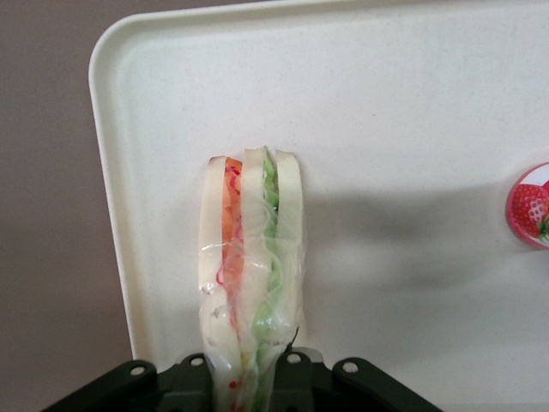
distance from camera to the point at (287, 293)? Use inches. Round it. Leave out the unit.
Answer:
5
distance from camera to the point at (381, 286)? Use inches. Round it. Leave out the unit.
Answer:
8
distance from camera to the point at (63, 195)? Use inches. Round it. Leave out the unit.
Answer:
8
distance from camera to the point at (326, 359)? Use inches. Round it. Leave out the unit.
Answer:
8
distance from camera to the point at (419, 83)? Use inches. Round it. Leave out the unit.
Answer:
7
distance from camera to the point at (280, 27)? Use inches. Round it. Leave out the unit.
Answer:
7
